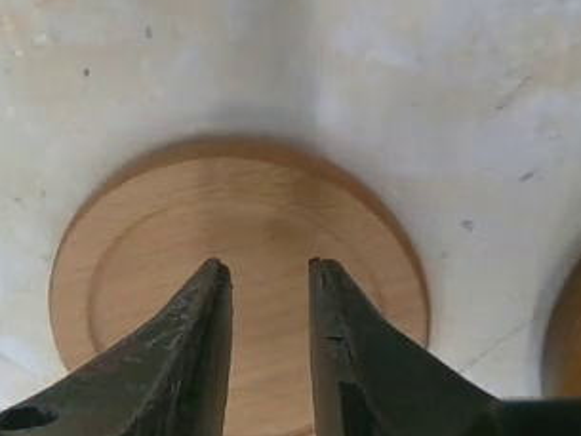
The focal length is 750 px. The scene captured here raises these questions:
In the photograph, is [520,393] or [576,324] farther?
[520,393]

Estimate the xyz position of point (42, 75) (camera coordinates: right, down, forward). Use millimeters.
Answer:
(-53, -31, 159)

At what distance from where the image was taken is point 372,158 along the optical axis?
0.16 meters

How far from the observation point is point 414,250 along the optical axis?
171 mm

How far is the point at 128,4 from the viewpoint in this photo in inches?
5.95

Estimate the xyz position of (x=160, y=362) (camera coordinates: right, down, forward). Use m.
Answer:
(-0.016, 0.018, 0.094)

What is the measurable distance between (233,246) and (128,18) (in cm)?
5.4

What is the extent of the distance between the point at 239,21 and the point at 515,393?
0.11 metres

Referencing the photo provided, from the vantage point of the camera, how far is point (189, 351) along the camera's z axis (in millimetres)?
99

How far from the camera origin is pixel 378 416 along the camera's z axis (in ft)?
0.25

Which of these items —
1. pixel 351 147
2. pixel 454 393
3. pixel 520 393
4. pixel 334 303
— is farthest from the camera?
pixel 520 393

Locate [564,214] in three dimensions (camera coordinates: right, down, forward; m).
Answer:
(0.061, -0.001, 0.166)

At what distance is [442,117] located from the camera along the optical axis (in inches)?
6.20

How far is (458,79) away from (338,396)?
83mm

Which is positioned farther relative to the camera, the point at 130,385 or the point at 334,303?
the point at 334,303

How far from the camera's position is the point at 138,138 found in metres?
0.16

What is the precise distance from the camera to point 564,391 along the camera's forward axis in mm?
175

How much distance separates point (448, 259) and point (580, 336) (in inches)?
1.29

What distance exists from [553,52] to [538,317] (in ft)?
0.21

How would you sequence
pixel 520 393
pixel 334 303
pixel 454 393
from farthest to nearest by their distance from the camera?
1. pixel 520 393
2. pixel 334 303
3. pixel 454 393

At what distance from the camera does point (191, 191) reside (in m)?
0.16

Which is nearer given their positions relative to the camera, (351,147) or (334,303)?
(334,303)

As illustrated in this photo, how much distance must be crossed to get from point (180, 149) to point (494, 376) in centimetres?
9.4
